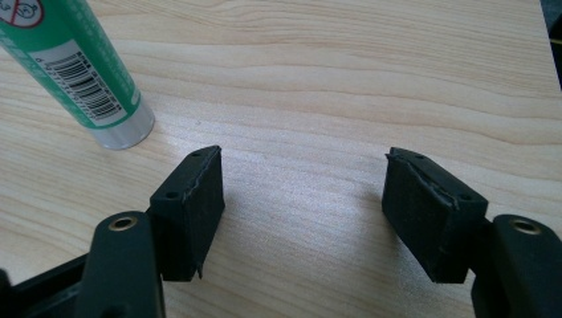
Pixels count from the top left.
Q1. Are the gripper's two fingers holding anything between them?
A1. No, the gap between the fingers is empty.

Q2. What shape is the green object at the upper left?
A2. A cylinder

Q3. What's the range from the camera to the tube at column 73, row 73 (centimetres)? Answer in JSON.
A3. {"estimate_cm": 9}

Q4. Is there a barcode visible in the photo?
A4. Yes, there is.

